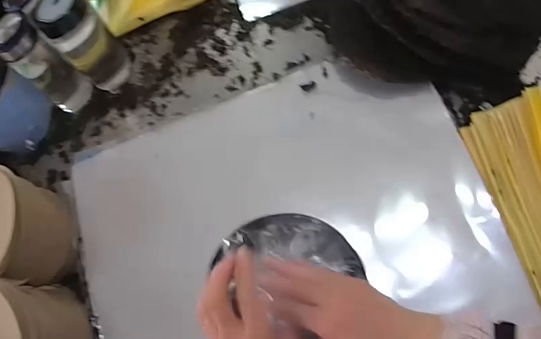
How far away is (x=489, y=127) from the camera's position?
442mm

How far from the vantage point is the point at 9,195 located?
0.44 meters

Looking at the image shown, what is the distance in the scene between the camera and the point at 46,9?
0.45 m

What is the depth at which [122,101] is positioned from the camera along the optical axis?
601mm

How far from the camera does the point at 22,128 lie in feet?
1.87

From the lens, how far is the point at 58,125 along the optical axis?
60.9cm

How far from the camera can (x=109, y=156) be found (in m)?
0.58

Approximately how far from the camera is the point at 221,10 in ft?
2.05
